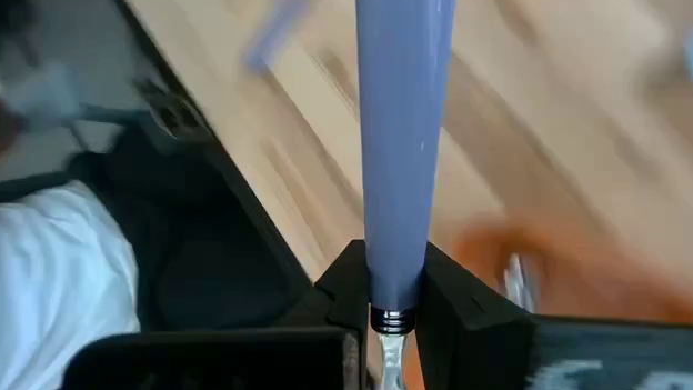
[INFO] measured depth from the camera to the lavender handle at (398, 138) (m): 0.068
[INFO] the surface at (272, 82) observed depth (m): 0.337
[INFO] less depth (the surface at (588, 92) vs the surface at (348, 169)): surface at (588, 92)
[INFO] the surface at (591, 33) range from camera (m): 0.217
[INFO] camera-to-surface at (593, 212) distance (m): 0.230
